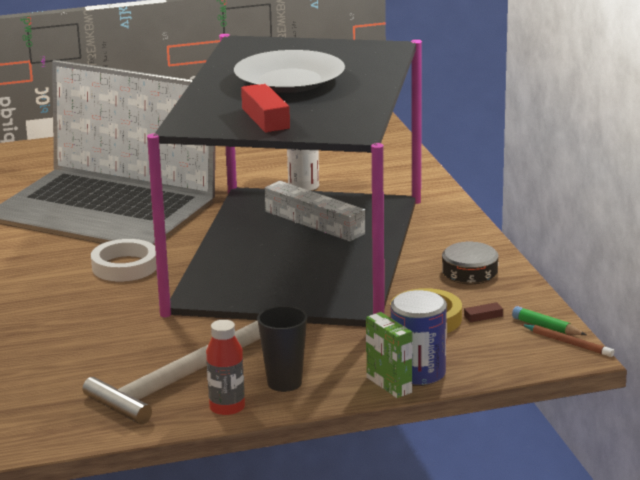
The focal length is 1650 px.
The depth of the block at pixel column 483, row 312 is 237cm.
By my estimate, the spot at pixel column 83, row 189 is 281cm from the camera.
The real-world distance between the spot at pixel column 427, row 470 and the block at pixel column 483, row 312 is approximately 87cm.
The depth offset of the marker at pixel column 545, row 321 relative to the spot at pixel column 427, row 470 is -83cm.
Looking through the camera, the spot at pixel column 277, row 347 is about 217cm away.
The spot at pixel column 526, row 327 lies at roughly 234cm from the camera.
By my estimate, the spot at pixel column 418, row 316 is 216cm from the camera.
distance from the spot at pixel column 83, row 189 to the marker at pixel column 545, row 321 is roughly 88cm
